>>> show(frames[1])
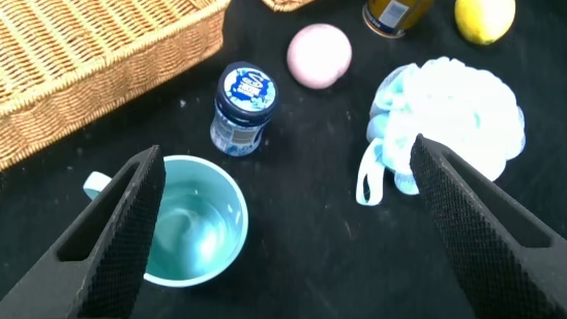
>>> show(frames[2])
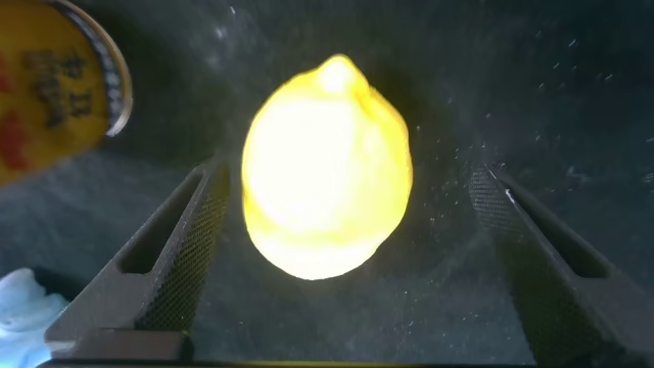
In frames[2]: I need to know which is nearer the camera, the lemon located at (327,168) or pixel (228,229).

The lemon located at (327,168)

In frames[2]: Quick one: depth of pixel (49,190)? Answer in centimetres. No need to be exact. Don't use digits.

Eighteen centimetres

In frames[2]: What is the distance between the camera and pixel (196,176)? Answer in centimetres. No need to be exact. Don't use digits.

Eleven centimetres

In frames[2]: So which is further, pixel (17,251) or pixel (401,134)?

Pixel (17,251)

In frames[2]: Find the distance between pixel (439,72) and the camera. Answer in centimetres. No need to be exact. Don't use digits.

Fourteen centimetres

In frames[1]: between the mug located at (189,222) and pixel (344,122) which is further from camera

Pixel (344,122)

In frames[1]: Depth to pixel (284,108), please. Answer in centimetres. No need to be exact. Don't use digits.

Thirty-five centimetres

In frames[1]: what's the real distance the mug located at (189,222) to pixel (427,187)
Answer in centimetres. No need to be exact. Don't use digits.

Twenty-one centimetres

